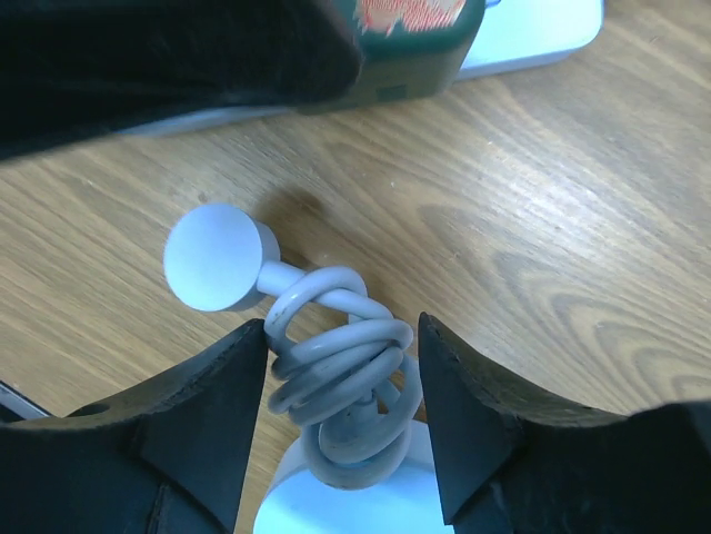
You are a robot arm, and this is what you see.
true distance point (x=311, y=388) to point (x=376, y=205) = 8.4 cm.
lens-to-point (x=311, y=388) distance = 13.8 cm.
estimated depth of point (x=118, y=376) = 21.2 cm.
distance between point (x=583, y=80) and point (x=283, y=359) = 15.6 cm.
depth to point (x=376, y=205) = 18.7 cm.
distance from camera to point (x=283, y=359) = 13.9 cm.
sensor-to-point (x=168, y=154) distance = 19.0 cm.
